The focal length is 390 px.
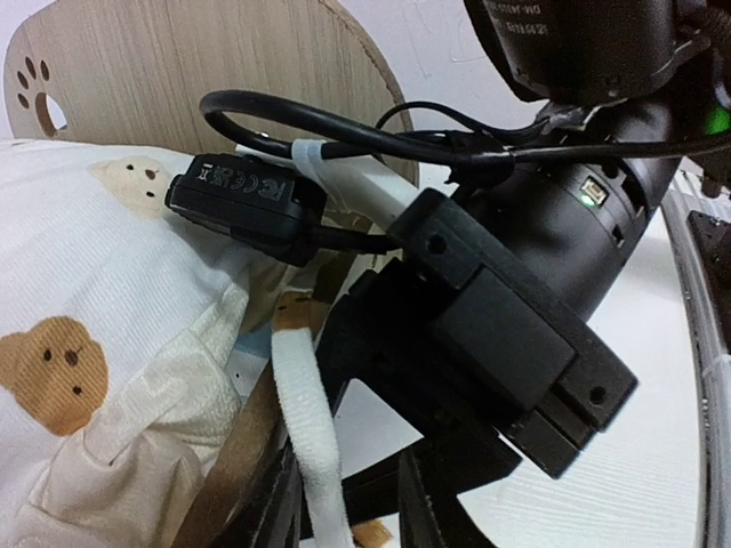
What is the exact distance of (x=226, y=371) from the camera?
0.134 m

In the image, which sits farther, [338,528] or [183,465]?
[183,465]

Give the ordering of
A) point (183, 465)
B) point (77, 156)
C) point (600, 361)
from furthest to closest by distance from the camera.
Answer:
point (77, 156), point (183, 465), point (600, 361)

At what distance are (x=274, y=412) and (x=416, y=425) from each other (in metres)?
0.046

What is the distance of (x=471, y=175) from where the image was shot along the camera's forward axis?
10.0 centimetres

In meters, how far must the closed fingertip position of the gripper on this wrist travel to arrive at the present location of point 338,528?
0.018

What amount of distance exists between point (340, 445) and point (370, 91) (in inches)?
7.84

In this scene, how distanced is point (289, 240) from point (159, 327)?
0.054 meters

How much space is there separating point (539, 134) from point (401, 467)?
10.1cm

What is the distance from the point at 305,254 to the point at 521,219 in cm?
6.8

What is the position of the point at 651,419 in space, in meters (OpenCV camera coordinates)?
(0.211, 0.108, 0.206)

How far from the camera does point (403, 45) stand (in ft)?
1.473

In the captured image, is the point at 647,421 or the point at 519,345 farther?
the point at 647,421

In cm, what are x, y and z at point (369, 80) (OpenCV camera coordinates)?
(0.6, -7.9, 15.1)

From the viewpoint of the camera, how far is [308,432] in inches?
3.30

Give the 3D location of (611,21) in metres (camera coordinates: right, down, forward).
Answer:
(0.059, -0.057, 0.063)

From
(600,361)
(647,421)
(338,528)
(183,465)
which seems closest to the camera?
(600,361)

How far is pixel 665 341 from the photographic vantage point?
0.248 m

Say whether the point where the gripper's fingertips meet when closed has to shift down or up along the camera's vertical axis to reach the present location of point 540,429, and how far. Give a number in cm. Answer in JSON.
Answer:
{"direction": "up", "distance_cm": 1.9}

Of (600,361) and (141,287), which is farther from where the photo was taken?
(141,287)

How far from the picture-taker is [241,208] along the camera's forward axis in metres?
0.115

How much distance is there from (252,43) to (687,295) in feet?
1.342

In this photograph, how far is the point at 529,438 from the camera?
70 millimetres

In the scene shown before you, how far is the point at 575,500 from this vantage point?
0.588 ft

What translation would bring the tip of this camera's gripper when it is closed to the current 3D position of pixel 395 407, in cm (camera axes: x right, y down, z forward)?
(1.1, -1.4, 1.0)

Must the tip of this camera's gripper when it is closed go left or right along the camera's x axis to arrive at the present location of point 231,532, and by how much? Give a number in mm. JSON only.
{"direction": "left", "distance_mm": 22}

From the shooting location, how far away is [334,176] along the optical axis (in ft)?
0.361
